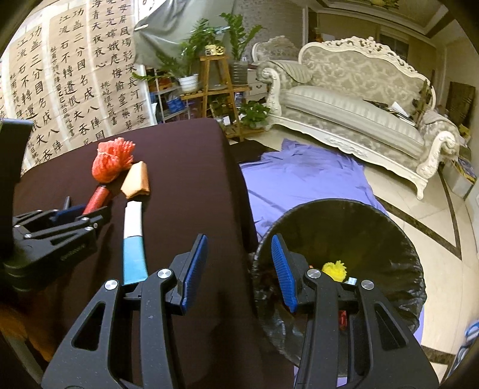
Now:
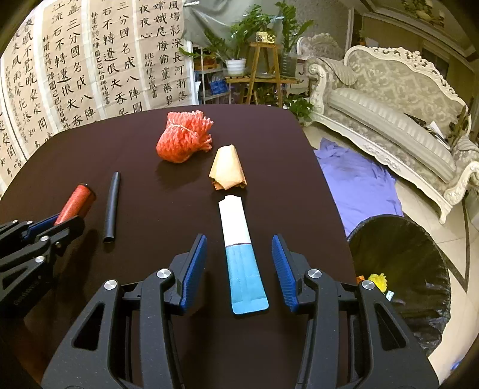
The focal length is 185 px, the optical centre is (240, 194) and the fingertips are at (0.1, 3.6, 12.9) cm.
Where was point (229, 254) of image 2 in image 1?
[127, 246]
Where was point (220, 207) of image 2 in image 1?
[125, 212]
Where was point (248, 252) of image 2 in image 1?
[135, 242]
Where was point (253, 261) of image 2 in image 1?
[140, 248]
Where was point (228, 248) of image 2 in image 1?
[126, 242]
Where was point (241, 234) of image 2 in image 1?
[135, 230]
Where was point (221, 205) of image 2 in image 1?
[126, 211]
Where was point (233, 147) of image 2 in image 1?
[143, 163]
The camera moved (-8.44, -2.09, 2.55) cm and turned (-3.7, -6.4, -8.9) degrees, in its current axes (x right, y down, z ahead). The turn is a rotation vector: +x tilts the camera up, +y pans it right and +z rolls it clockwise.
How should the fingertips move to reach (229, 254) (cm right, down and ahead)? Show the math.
In image 1: (127, 246)
Lens distortion: too large to triangulate
Estimated depth ≈ 12.8 cm
Right of the camera ≈ -0.8 cm
Down from the camera ≈ 4.3 cm
Offset = (right, down, depth) − fingertips = (-0.8, 4.3, 12.8) − (0.1, 3.6, 12.9) = (-0.9, 0.7, -0.1) cm
Would closing now pinch that exact spot? yes
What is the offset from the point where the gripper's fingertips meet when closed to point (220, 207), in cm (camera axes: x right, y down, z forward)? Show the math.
In image 1: (125, 212)
Lens distortion: too large to triangulate
Estimated depth ≈ 15.8 cm
Right of the camera = (x − centre x) × depth ÷ focal length = (220 − 240) × 15.8 ÷ 185 = -1.7 cm
Down from the camera = (y − centre y) × depth ÷ focal length = (207 − 194) × 15.8 ÷ 185 = 1.1 cm
Offset = (right, down, depth) − fingertips = (-1.7, 1.1, 15.8) − (0.1, 3.6, 12.9) = (-1.8, -2.5, 2.9) cm
Would closing now pinch that exact spot? no
